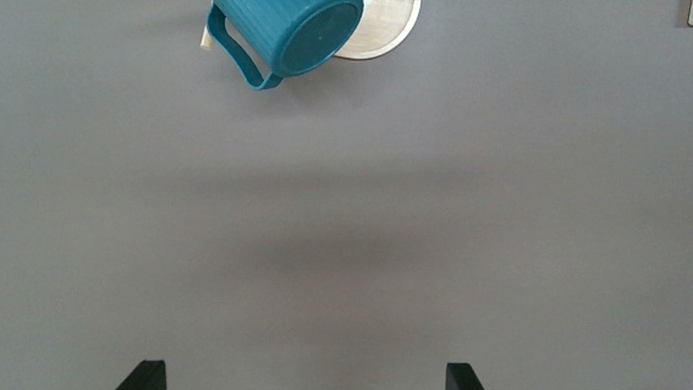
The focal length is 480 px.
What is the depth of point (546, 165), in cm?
57.6
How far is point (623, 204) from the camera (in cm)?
58.8
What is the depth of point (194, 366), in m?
0.647
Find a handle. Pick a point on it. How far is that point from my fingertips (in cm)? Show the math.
Where the fingertips would meet: at (308, 371), depth ≈ 16.4 cm
Handle: at (246, 70), depth ≈ 36.0 cm
Ahead = object depth - fingertip depth = 36.0 - 16.4 = 19.6 cm
Right of the fingertips ≈ -6.0 cm
Down from the fingertips ≈ -15.5 cm
Total distance = sqrt(ahead^2 + right^2 + down^2) = sqrt(19.6^2 + (-6.0)^2 + (-15.5)^2) = 25.7 cm
